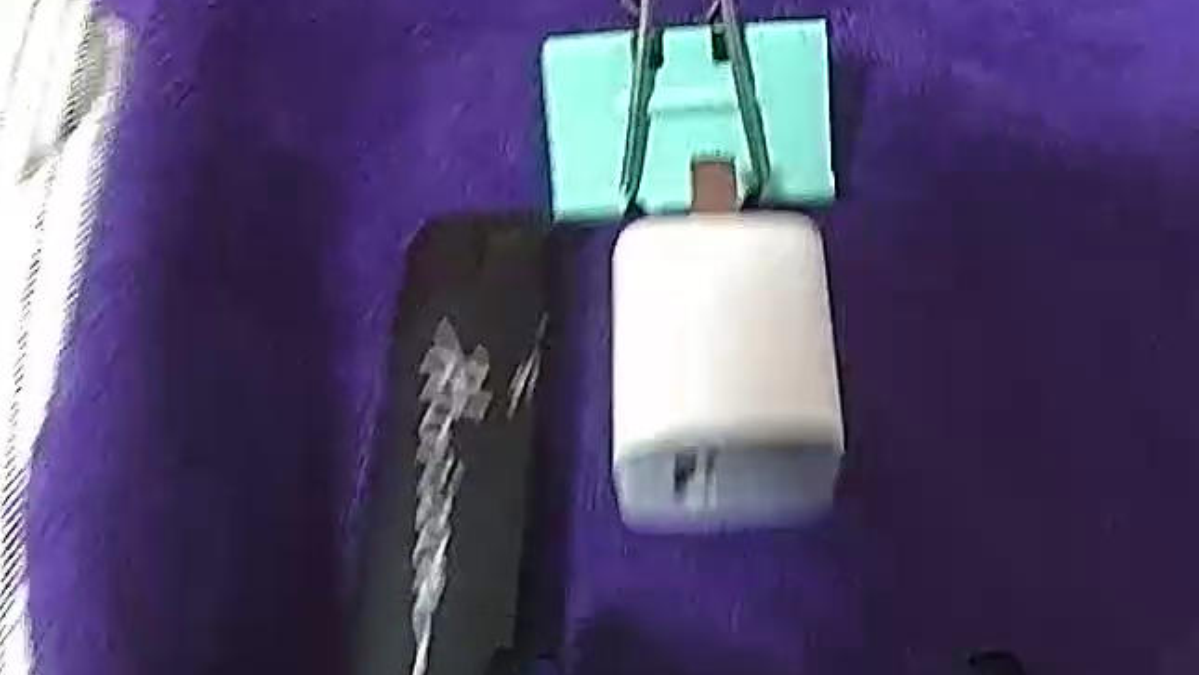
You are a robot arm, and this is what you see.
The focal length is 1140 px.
Query: Could you tell me whether the white square plug-in charger would fit into a gap 0.013 meters wide? (Y/N)
Result: N
Query: What is the longest dimension of the white square plug-in charger in m?
Result: Somewhere around 0.04 meters.
Query: Can you tell me which is farther away, the white square plug-in charger or the purple fleece towel?
Result: The purple fleece towel, I'd say.
Query: So how far is the purple fleece towel at (1147, 255) from the white square plug-in charger at (724, 380) in m?
Result: Best guess: 0.08 meters.
